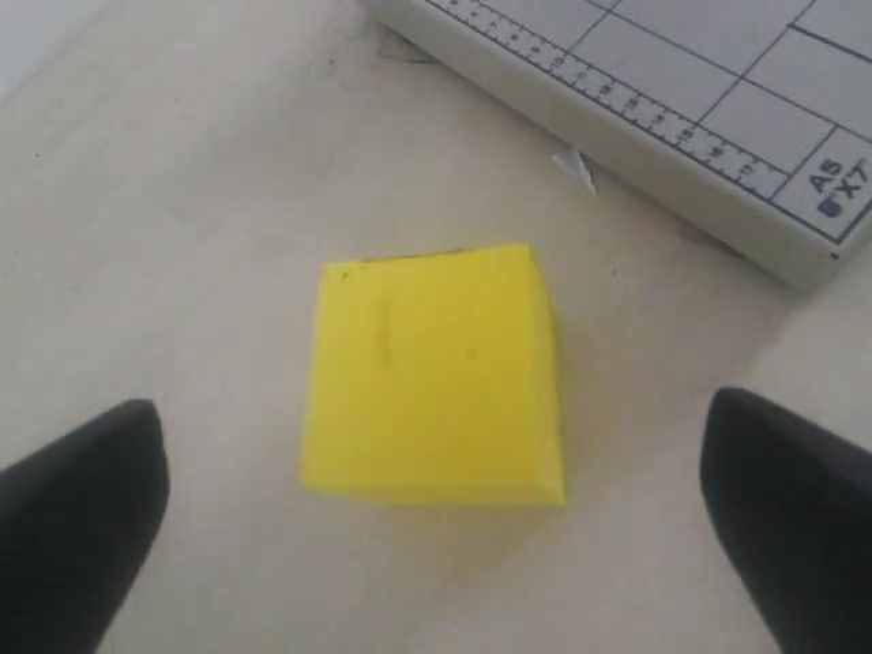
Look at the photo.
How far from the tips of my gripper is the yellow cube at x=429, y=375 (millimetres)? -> approx 47 mm
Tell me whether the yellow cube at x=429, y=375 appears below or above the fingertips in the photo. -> above
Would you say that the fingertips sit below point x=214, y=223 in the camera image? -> yes
